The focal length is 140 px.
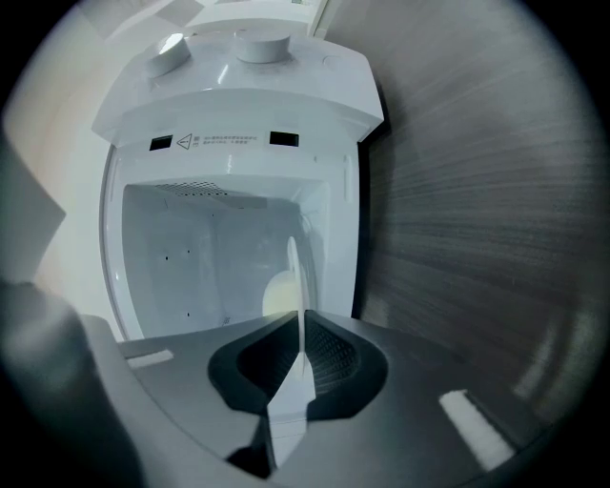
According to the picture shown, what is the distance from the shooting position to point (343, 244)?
11.9 centimetres

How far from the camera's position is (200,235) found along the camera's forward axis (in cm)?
25.5

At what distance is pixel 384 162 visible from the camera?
4.14 inches

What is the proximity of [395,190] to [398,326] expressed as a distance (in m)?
0.105

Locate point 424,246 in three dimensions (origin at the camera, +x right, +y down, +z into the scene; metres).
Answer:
(0.075, 0.003, 0.076)

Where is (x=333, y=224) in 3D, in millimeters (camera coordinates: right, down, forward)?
(23, -15, 115)

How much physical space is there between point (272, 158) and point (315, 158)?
34 millimetres

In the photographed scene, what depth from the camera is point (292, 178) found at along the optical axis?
0.345 ft

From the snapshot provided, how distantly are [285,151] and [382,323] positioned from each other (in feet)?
0.529

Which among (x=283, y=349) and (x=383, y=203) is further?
(x=383, y=203)

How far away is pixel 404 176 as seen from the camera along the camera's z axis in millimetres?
88

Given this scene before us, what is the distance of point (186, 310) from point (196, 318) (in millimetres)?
34

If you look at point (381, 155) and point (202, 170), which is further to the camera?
point (381, 155)

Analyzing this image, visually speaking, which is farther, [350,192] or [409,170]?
[350,192]

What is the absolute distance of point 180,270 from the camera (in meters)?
0.201

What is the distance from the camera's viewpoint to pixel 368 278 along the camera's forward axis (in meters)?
0.128

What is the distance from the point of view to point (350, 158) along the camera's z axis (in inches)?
4.38

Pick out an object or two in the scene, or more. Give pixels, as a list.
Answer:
- plate (298, 291)
